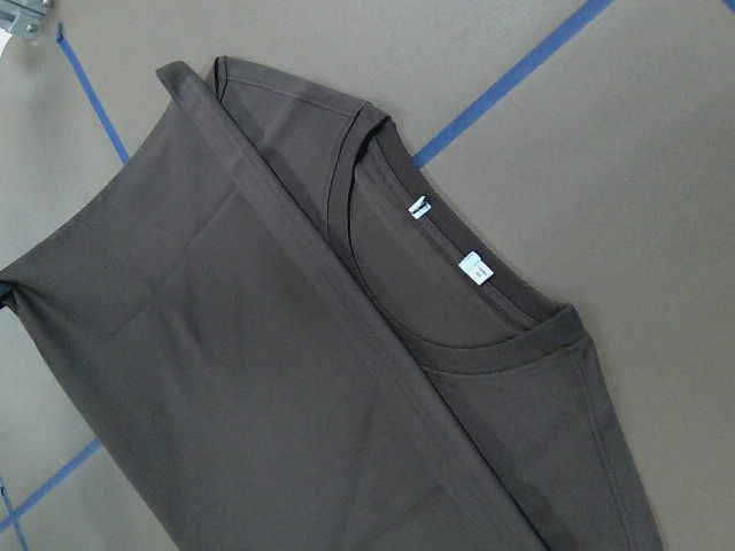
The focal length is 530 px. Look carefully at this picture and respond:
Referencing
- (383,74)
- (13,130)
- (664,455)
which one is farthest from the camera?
(13,130)

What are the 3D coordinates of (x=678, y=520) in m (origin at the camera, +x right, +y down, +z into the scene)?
(0.164, 0.131, 0.280)

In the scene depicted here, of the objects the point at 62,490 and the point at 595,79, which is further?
the point at 62,490

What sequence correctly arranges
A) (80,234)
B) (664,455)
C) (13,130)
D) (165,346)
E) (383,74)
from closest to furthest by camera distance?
1. (664,455)
2. (383,74)
3. (165,346)
4. (80,234)
5. (13,130)

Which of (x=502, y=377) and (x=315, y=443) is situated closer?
(x=502, y=377)

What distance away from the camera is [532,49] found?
0.309 metres

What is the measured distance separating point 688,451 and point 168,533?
1.356 feet

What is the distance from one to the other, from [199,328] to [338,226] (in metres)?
0.158

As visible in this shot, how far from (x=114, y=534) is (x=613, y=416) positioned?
0.460m

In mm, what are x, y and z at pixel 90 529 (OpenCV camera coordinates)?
(-272, 250, 517)

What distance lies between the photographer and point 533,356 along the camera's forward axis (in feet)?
1.022

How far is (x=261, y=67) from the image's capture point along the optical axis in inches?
15.71

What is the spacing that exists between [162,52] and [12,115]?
9.08 inches

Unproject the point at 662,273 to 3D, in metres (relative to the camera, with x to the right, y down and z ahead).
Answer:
(0.155, 0.000, 0.281)

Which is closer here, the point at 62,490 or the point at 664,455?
the point at 664,455

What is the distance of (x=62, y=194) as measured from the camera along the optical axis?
52.3 cm

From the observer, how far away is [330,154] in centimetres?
37.2

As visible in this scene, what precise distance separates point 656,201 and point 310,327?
0.769 ft

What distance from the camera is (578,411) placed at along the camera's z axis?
302 millimetres

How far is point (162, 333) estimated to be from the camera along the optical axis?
461mm

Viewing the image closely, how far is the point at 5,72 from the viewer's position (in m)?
0.563

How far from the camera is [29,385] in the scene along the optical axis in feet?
1.838

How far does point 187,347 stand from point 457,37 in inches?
12.46
